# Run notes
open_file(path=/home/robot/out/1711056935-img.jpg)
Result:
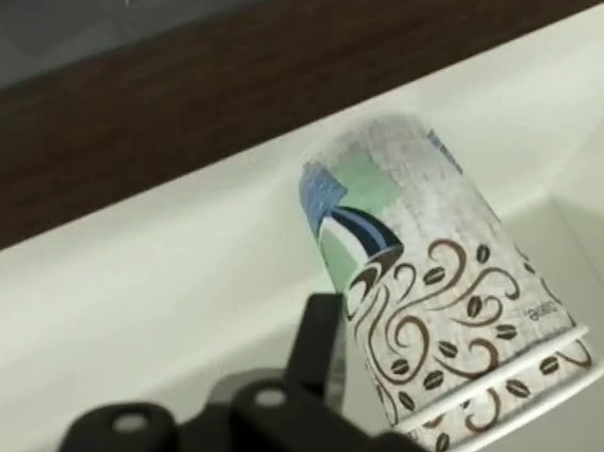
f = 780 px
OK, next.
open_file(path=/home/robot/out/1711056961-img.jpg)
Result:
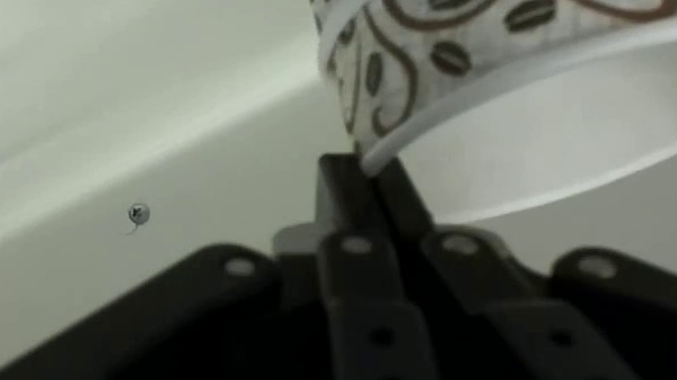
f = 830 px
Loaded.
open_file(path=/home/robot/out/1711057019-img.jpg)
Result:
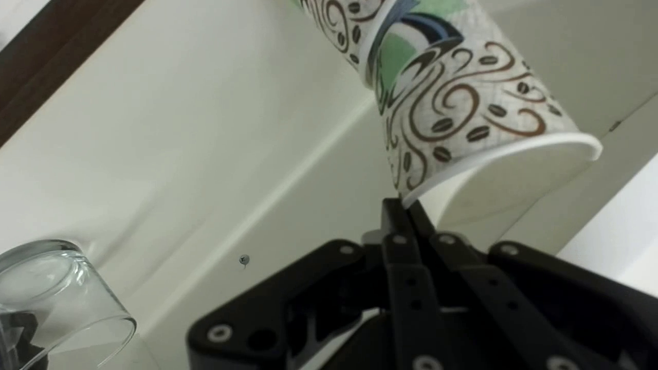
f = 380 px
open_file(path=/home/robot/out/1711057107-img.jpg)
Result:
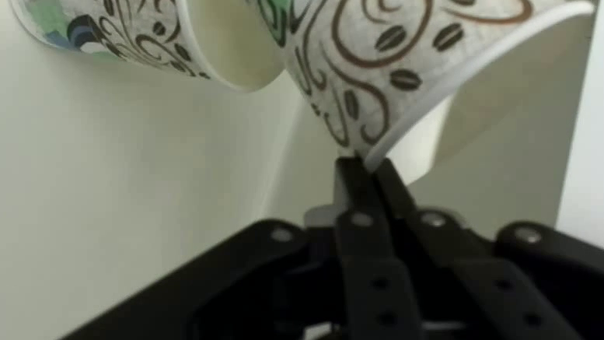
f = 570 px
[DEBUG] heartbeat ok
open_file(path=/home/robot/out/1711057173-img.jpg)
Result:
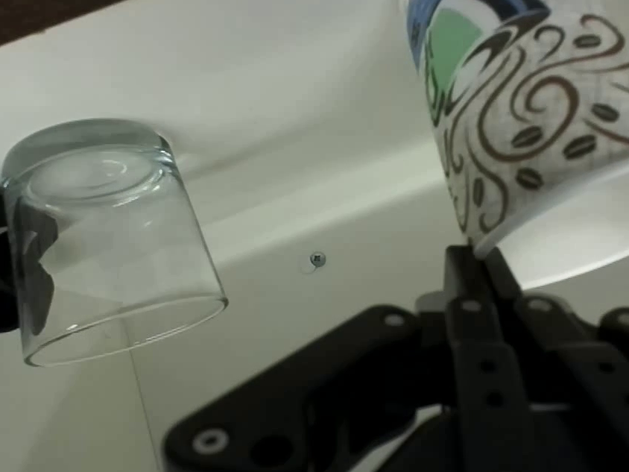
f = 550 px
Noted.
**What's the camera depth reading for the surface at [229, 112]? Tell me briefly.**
Approximately 25.8 cm.

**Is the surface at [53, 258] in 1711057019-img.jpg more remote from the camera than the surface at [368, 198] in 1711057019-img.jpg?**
no

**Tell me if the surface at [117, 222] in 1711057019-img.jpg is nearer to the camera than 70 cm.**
yes

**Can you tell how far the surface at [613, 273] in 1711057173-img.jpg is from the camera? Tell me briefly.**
41.8 cm.

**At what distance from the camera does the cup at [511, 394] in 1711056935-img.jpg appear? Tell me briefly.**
25.2 cm from the camera.

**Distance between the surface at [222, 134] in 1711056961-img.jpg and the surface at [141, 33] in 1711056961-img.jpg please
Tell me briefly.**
~13.3 cm

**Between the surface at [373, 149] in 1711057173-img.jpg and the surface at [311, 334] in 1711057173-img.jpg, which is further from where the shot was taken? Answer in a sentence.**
The surface at [311, 334] in 1711057173-img.jpg is farther.

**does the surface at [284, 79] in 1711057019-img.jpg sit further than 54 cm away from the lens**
no

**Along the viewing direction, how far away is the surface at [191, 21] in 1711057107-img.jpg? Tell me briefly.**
Estimated at 19.1 cm.

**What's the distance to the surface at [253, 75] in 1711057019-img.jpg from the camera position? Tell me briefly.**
31.1 cm or so.

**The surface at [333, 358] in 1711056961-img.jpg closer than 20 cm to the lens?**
yes

